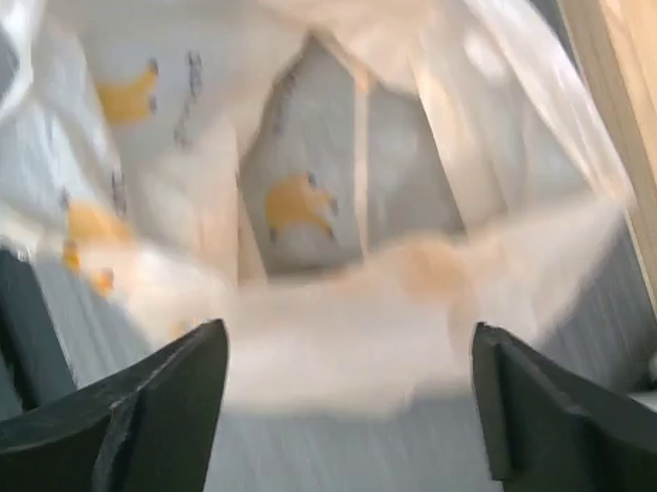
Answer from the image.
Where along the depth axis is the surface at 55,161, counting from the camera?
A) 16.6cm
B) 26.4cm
B
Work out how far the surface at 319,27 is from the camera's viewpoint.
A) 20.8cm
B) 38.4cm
B
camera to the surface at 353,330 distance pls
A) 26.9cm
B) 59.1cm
A
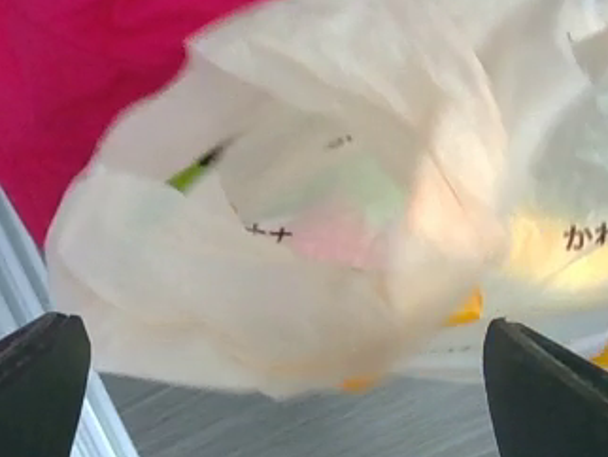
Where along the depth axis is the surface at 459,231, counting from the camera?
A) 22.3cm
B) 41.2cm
A
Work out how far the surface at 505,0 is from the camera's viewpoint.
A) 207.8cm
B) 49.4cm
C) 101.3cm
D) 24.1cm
D
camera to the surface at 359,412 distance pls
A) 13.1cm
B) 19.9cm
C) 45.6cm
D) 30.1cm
C
